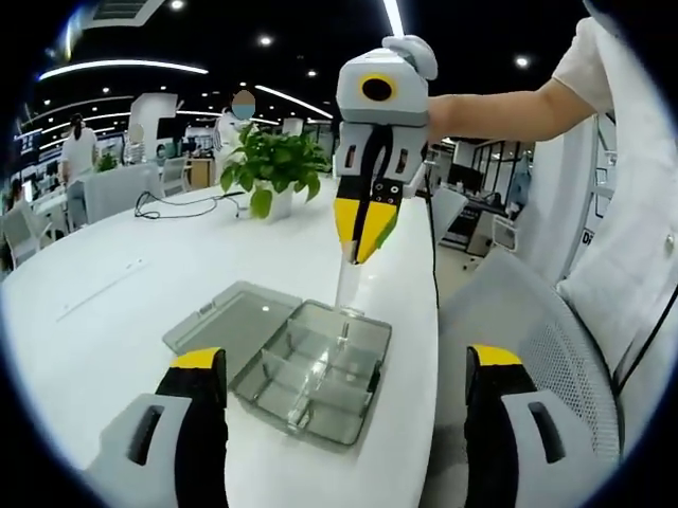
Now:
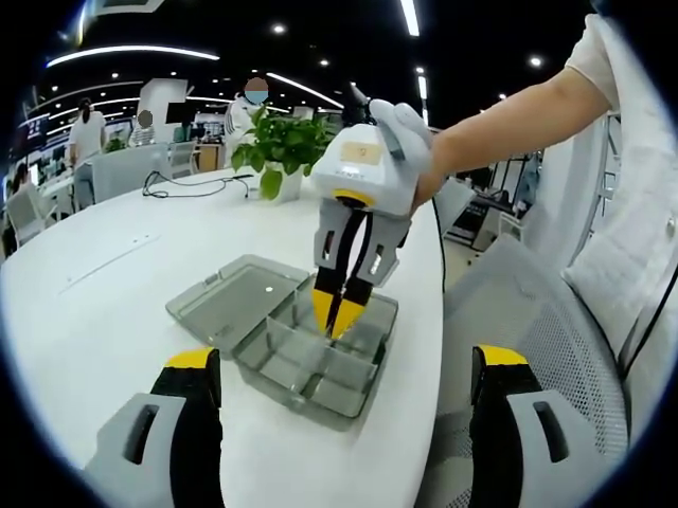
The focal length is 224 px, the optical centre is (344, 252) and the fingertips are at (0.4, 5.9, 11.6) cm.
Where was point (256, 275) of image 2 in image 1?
[250, 303]
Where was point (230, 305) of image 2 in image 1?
[225, 335]
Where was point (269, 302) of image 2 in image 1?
[264, 331]
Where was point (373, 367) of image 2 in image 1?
[368, 395]
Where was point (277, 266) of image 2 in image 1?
[269, 292]
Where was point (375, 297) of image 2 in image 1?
[369, 322]
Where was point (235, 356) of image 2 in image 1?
[233, 388]
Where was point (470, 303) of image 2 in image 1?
[465, 319]
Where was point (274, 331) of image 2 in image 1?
[270, 362]
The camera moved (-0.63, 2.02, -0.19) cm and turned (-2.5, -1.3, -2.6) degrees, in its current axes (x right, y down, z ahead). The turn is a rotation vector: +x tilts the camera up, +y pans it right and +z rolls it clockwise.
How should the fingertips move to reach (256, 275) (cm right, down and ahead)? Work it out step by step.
Same point in image 1: (250, 303)
Lens distortion: too large to triangulate
Depth by eye ≈ 30.1 cm
Right of the camera ≈ -12.4 cm
Down from the camera ≈ 3.3 cm
From the fingertips = (right, down, depth) − fingertips = (-12.4, 3.3, 30.1) − (0.4, 5.9, 11.6) = (-12.8, -2.6, 18.5) cm
Would closing now pinch that exact spot? no
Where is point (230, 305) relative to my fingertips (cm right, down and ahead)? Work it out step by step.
Same point in image 1: (225, 335)
Lens distortion: too large to triangulate
Depth by eye ≈ 23.7 cm
Right of the camera ≈ -13.6 cm
Down from the camera ≈ 6.3 cm
From the fingertips = (right, down, depth) − fingertips = (-13.6, 6.3, 23.7) − (0.4, 5.9, 11.6) = (-14.0, 0.4, 12.1) cm
Would closing now pinch that exact spot? no
